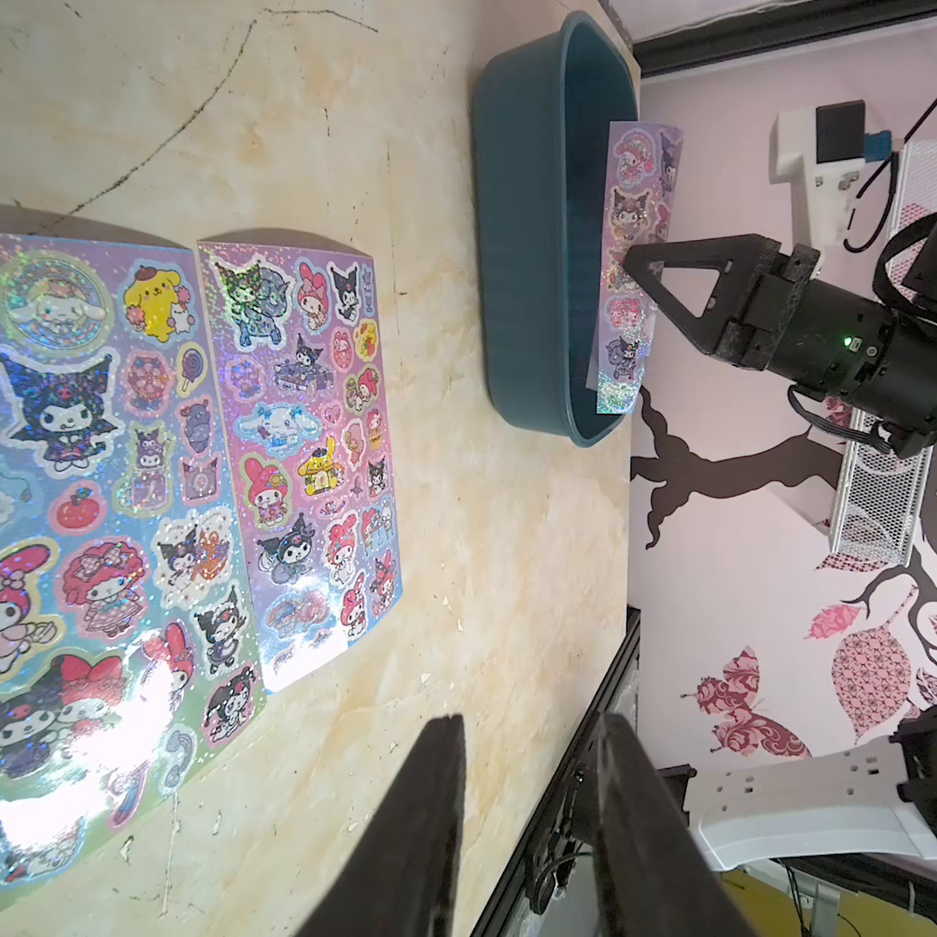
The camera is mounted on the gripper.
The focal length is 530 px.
> Is the purple sticker sheet near (643,145) located at the right of the gripper, in this picture? Answer in JSON.
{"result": true}
> remaining gripper advance to the purple sticker sheet near (643,145)? Report lengths in mm. Answer in JSON.
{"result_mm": 307}
